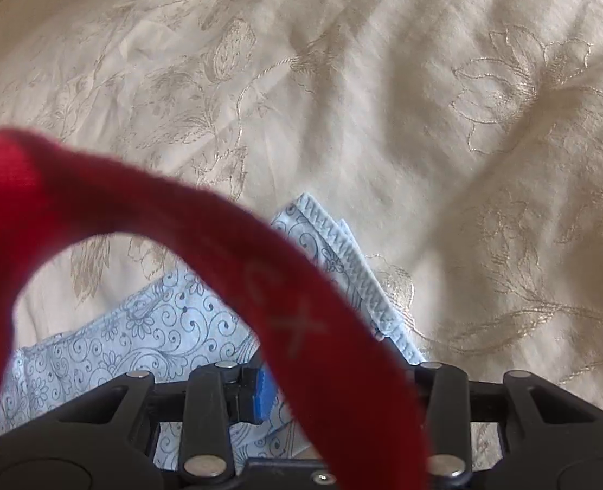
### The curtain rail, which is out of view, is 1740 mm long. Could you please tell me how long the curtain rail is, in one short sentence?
The curtain rail is 1740 mm long.

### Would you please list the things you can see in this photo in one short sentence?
I can see a red fabric band, a folded patterned cloth, an embroidered cream fabric and a black gripper.

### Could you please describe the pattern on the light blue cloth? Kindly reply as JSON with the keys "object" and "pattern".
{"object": "light blue cloth", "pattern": "dark swirls and flowers"}

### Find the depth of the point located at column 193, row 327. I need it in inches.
8 inches

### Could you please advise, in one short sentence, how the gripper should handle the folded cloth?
Please pinch a folded edge gently and lift slowly, so that the cloth doesn't snag or pull up the fabric beneath it.

